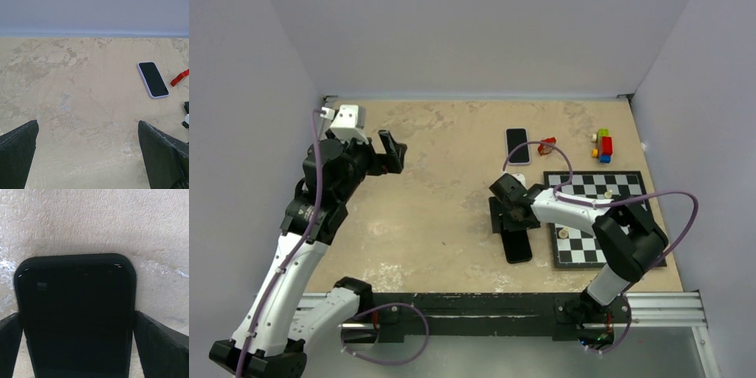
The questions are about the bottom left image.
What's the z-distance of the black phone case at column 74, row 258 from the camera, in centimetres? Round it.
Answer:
12 cm
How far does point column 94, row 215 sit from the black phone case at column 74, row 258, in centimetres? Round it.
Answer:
3 cm
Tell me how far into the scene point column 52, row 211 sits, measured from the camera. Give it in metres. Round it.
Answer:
0.12 m
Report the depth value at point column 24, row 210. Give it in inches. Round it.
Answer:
5 in
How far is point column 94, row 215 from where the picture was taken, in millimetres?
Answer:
119 mm
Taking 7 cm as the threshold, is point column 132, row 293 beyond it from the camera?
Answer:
yes
